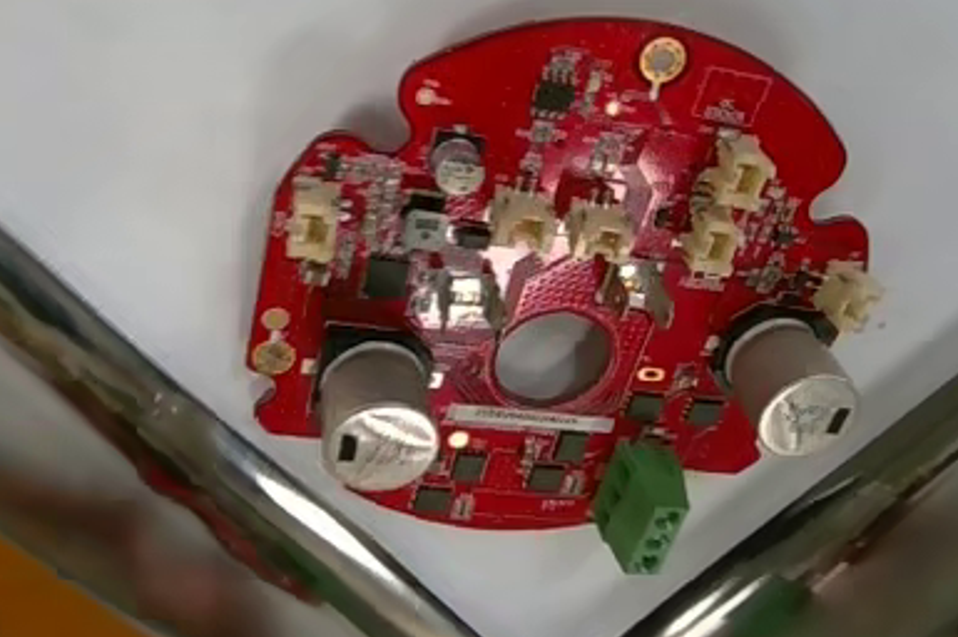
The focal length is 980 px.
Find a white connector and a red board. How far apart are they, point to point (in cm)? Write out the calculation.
White connector: pixel (844, 297), depth ≈ 14.7 cm
Red board: pixel (613, 130), depth ≈ 13.1 cm
Difference across the image ≈ 4.4 cm
Depth difference = 14.7 − 13.1 = 1.6 cm
Distance = √(difference across the image² + depth difference²) = √(4.4² + 1.6²) = 4.7 cm
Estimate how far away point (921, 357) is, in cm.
17.4
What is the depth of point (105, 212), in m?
0.14
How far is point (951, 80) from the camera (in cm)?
15.5
